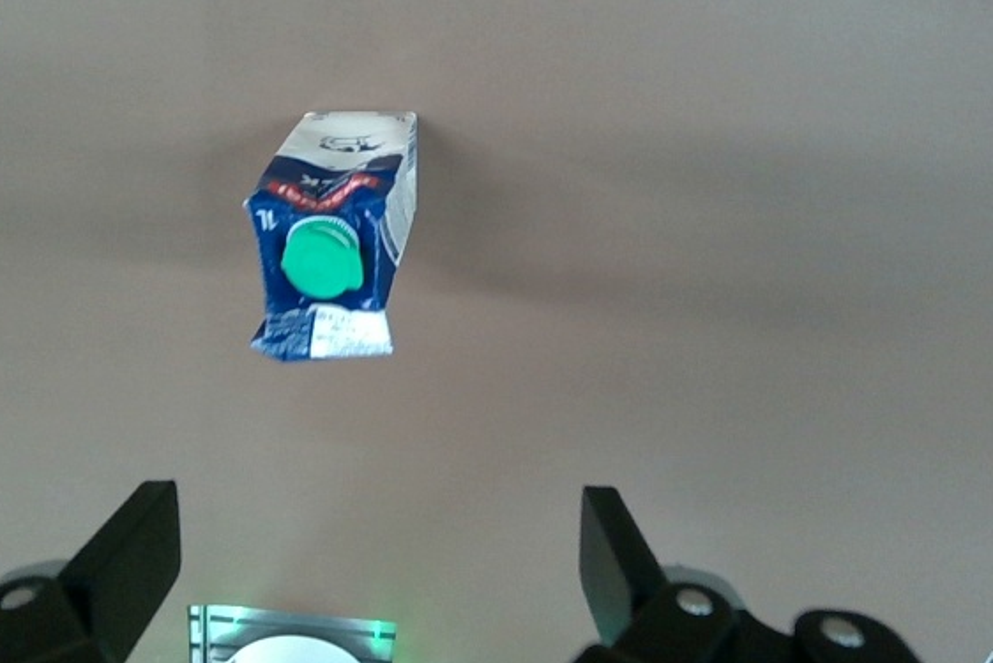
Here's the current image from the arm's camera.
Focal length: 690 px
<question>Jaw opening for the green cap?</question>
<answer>about 3.4 centimeters</answer>
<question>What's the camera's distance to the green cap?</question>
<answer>about 28.0 centimeters</answer>
